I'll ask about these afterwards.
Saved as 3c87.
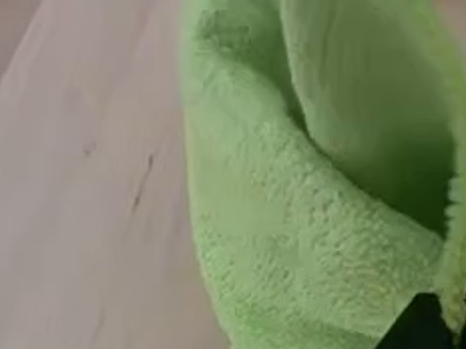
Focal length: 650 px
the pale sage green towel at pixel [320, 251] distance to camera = 14 centimeters
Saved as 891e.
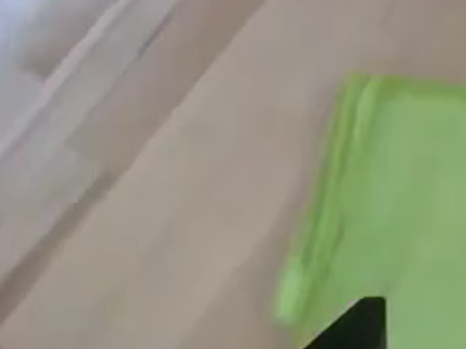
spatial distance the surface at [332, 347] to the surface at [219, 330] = 25 centimeters
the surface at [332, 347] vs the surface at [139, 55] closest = the surface at [332, 347]
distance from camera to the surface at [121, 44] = 44 centimeters
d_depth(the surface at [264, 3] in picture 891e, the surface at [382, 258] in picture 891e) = 10 centimeters
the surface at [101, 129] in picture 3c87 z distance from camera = 28 centimeters
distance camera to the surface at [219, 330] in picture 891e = 33 centimeters
